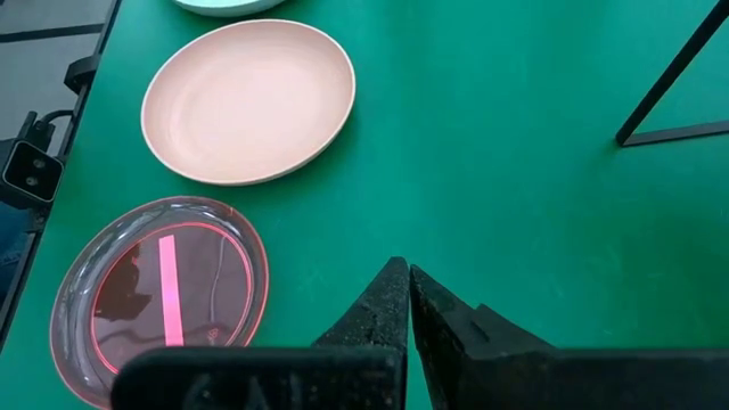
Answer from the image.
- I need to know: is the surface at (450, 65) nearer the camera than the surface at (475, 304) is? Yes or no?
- no
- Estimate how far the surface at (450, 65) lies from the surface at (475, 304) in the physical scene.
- 0.224 meters
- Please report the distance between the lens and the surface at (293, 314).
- 0.261 meters
